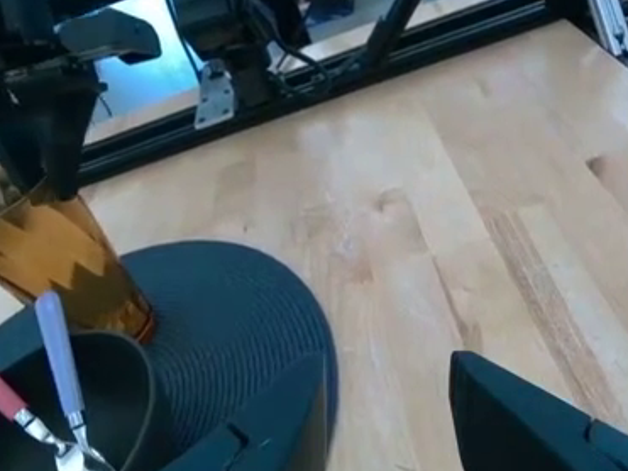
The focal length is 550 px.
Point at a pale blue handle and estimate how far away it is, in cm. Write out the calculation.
Pixel: (48, 305)
Opposite edges: (45, 294), (74, 412)
Size in the image = √((74 − 45)² + (412 − 294)²) = 122 px
Real size ≈ 7.8 cm
Distance = focal length × real size / size in the image = 550 × 7.8 / 122 = 35.2 cm
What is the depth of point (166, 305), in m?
0.46
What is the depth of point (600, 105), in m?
0.47
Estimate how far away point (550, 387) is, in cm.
31.0
